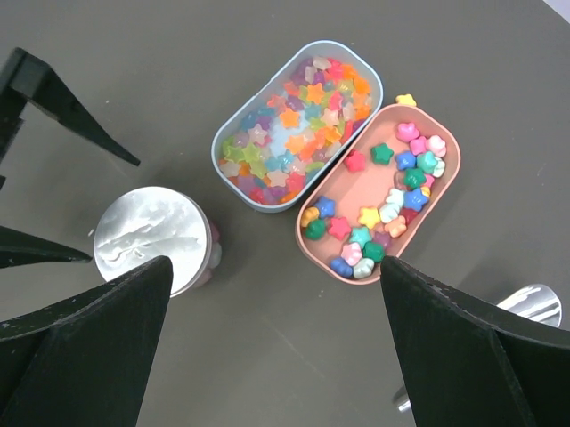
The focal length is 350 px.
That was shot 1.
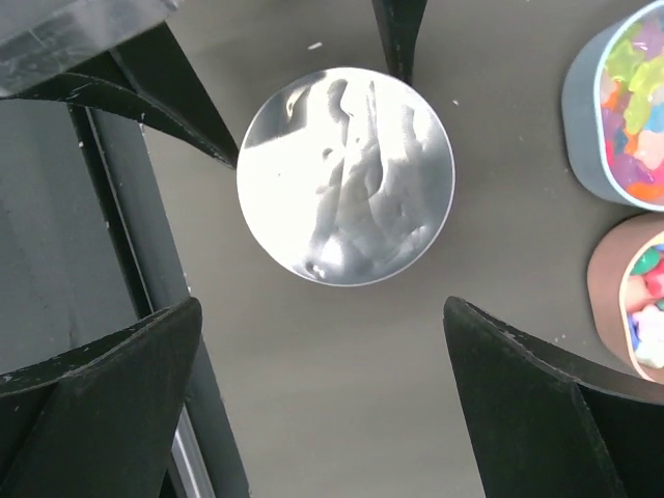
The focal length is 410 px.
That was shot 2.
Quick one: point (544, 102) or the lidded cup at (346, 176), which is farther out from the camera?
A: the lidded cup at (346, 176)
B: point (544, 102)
B
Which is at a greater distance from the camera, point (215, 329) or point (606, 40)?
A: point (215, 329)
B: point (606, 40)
A
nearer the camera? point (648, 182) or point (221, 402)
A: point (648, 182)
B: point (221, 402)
A
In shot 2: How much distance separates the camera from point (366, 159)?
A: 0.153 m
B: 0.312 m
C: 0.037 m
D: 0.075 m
A
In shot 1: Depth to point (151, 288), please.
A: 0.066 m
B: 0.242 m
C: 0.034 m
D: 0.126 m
D
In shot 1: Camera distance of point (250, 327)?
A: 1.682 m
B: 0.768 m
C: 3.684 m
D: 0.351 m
D
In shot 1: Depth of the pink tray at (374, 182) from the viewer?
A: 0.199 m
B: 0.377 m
B
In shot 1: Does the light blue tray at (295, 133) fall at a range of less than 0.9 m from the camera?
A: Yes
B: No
A
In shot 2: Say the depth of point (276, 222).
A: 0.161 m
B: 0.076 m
A
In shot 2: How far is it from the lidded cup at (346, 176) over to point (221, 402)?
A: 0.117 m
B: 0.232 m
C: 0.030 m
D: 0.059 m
B
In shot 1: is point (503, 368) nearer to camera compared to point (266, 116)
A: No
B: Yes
B
